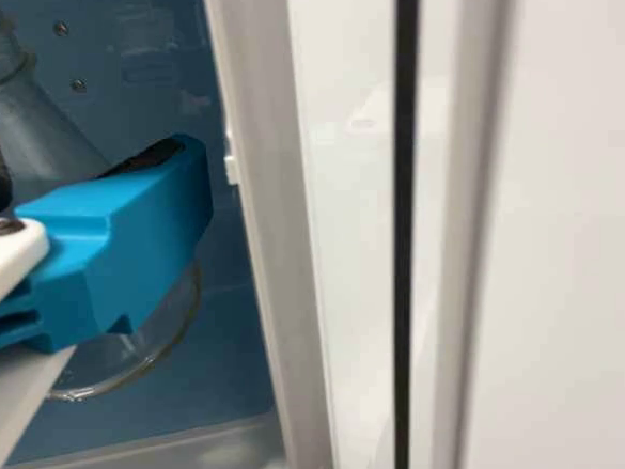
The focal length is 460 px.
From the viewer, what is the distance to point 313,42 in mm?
82

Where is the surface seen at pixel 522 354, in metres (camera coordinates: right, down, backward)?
(0.032, 0.018, -0.072)

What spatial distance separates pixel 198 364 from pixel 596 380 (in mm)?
248

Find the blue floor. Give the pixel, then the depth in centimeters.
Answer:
(224,381), 26.4 centimeters

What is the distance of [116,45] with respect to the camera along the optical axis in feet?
0.881

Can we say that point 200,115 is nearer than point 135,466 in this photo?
No

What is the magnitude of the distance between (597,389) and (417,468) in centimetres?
4.9

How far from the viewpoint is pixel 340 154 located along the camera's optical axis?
0.086 metres

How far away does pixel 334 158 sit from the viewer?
8.8 centimetres

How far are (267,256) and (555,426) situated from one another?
0.224 ft

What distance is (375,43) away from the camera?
0.070m

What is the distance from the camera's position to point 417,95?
66 mm

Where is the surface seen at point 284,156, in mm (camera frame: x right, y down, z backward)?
(-6, -17, -102)

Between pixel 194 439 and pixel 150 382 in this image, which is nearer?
pixel 194 439

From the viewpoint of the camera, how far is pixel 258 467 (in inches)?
8.57

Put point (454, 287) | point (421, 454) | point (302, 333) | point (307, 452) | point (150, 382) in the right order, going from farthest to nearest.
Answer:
point (150, 382) → point (307, 452) → point (302, 333) → point (421, 454) → point (454, 287)

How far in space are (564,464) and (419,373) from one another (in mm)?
26

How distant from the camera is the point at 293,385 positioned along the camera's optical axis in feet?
0.441
